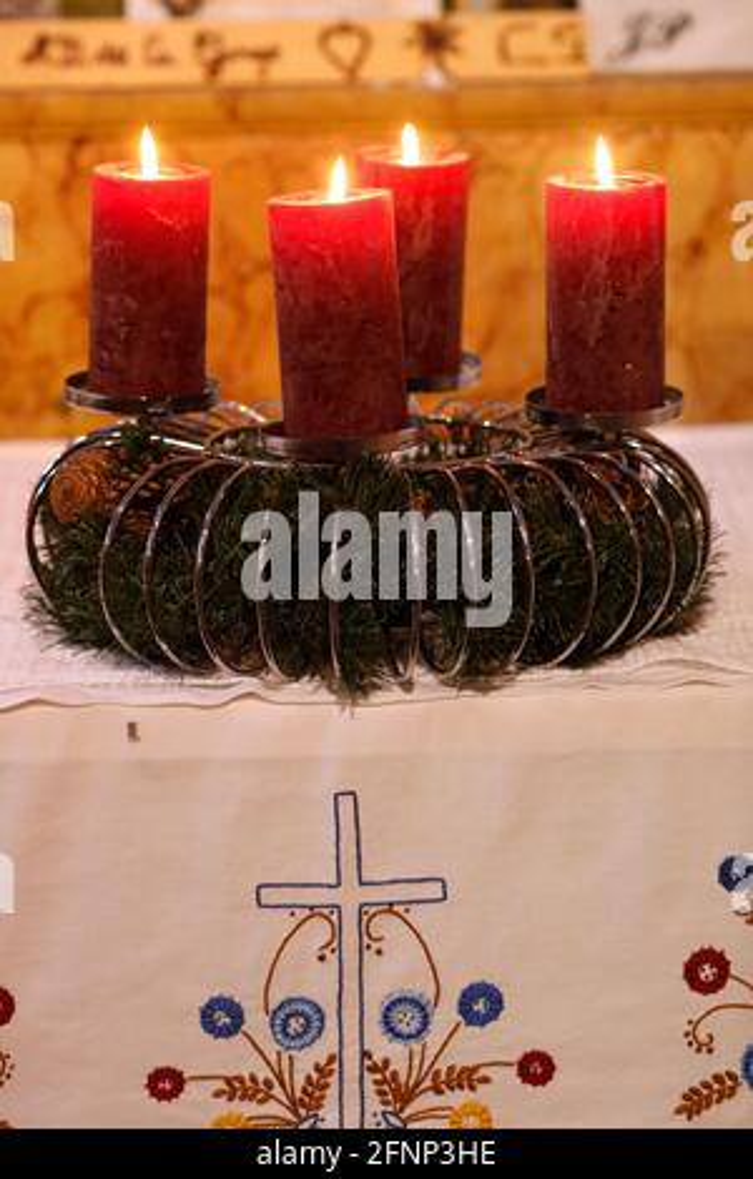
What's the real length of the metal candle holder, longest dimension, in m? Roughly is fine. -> Approximately 0.4m.
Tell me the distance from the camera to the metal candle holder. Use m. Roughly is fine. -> Approximately 1.7m.
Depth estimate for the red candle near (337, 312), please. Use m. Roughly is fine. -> Approximately 1.7m.
